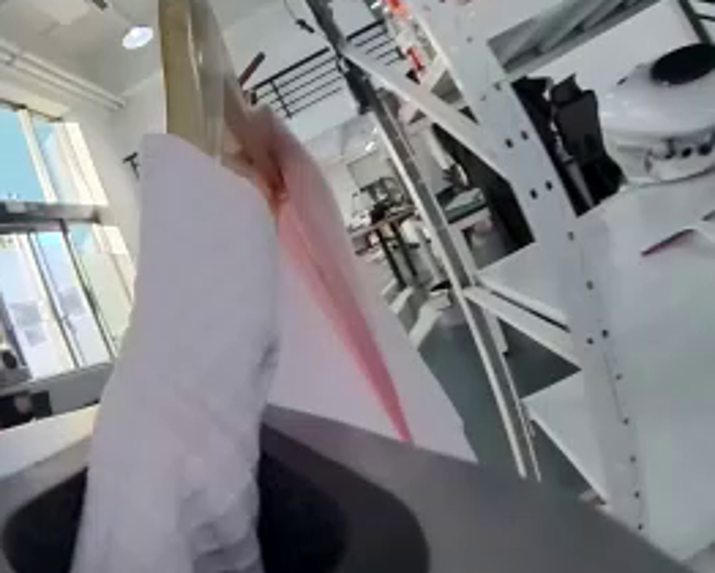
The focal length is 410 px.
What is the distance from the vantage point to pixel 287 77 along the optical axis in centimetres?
631.2

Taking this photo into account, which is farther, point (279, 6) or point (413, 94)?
point (279, 6)

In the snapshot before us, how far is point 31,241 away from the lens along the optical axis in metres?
3.861

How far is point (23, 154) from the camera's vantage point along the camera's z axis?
4.009 metres

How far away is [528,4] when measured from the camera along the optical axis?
1.436 ft

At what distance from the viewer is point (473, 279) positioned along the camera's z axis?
111.6 cm

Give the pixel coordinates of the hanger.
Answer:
(184, 61)

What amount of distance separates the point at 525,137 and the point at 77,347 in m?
5.161

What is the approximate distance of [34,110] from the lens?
434.6 cm

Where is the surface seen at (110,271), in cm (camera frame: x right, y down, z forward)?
(-351.4, -9.5, 529.9)

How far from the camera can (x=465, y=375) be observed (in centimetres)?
250.4

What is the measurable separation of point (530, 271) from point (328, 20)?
76.0 cm

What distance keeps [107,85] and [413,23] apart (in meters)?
6.890

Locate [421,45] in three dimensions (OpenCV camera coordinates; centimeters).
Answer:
(13.7, -40.8, 67.7)

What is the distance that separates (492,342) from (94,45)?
6523 millimetres

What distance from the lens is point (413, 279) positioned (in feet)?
16.004

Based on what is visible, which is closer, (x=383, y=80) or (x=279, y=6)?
(x=383, y=80)
